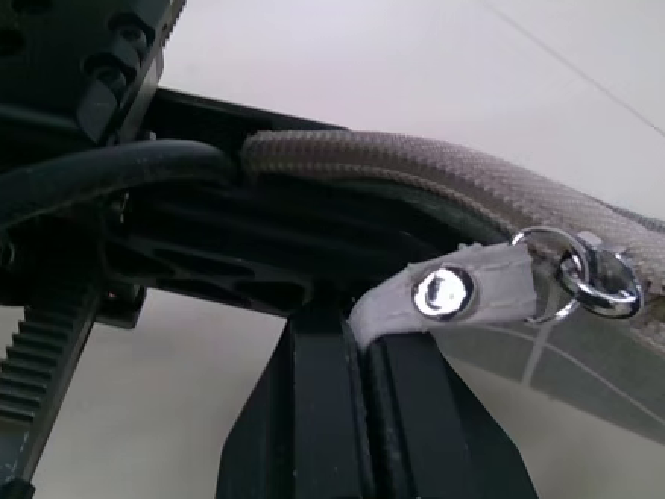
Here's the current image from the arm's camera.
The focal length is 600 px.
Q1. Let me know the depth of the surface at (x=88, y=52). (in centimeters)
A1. 9.1 cm

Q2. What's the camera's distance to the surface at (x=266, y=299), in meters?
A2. 0.104 m

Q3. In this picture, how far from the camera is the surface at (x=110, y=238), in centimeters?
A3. 9.7 cm

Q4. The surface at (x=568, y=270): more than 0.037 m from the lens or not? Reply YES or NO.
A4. YES

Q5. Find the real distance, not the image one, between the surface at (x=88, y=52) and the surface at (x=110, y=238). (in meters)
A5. 0.030 m

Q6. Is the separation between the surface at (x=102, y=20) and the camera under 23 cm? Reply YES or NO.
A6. YES

